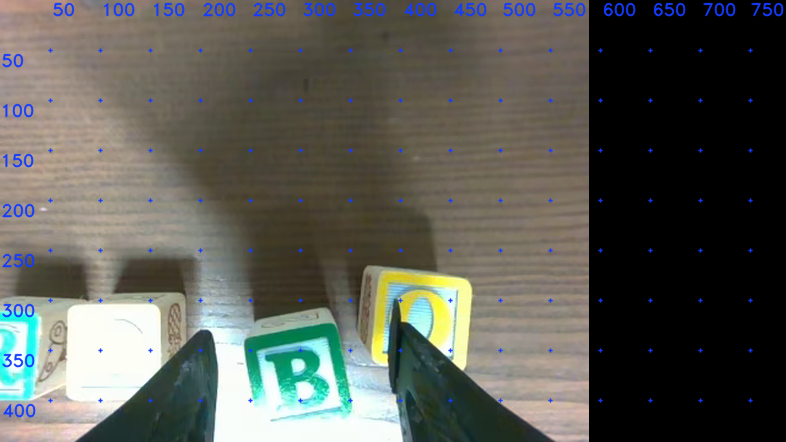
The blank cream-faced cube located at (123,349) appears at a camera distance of 4.9 inches.
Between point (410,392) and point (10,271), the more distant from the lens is point (10,271).
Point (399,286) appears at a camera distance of 5.0 inches.
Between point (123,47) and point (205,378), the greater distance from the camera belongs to point (123,47).
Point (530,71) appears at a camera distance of 6.3 inches.
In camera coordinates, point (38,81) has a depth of 6.4 inches.
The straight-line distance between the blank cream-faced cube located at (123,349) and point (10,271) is 2.8 inches.
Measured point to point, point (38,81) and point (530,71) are 7.9 inches apart.
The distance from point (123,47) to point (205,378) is 5.6 inches.
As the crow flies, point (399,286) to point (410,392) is 1.9 inches.
